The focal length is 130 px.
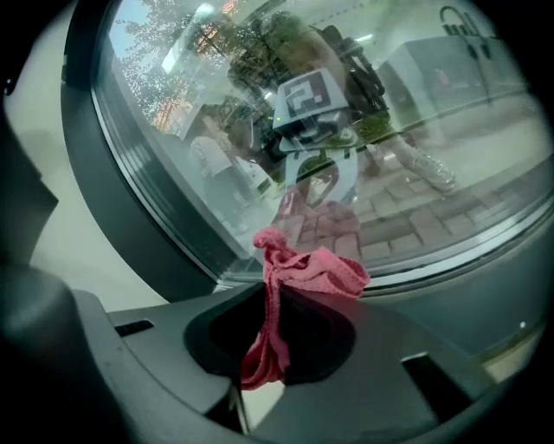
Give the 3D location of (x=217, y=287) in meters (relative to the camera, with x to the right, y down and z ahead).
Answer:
(-0.131, 0.154, 0.263)

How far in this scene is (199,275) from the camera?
0.819 ft

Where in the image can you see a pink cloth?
(299, 269)

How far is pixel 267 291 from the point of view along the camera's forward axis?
98mm

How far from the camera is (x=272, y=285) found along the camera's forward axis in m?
0.100

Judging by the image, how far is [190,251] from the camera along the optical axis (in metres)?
0.250

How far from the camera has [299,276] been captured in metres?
0.097

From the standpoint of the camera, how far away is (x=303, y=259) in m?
0.102

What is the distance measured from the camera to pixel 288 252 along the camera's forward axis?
0.108 metres

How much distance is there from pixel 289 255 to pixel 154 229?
0.272 metres

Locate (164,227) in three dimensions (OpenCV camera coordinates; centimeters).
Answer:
(-22.7, 1.7, 22.1)

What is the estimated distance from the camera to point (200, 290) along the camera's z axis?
0.792 feet
